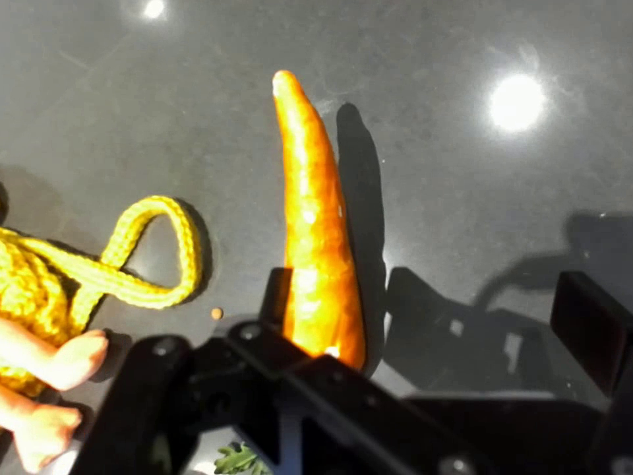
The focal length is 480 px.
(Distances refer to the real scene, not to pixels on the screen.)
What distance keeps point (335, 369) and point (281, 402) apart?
0.013 m

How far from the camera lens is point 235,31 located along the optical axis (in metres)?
0.286

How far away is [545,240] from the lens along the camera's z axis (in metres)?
0.220

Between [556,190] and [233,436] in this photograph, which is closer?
[556,190]

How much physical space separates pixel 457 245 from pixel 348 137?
3.17 inches

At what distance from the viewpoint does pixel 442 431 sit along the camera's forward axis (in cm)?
7.5

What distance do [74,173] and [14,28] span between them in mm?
122

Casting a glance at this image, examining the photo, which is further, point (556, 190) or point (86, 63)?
point (86, 63)

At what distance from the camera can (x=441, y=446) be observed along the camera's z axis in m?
0.071

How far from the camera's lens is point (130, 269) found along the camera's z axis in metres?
0.287

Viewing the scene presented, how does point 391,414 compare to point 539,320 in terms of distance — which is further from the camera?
point 539,320

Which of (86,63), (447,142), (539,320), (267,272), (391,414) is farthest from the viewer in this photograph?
(86,63)

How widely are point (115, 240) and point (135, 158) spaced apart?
54 mm

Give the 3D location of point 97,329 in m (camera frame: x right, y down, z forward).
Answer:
(-0.127, 0.054, 0.288)

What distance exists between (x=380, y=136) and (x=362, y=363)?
0.378 ft

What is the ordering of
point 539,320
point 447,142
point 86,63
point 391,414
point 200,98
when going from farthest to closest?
point 86,63
point 200,98
point 447,142
point 539,320
point 391,414

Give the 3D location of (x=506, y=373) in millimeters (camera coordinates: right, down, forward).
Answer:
(88, 63, 220)

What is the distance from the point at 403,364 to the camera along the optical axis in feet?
0.773

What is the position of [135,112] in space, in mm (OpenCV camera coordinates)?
(-111, -77, 303)

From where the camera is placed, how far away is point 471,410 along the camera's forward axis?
0.300 ft

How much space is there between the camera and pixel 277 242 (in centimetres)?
26.3

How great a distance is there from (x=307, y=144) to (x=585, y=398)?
166 millimetres

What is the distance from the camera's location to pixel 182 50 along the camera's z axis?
29.7 centimetres
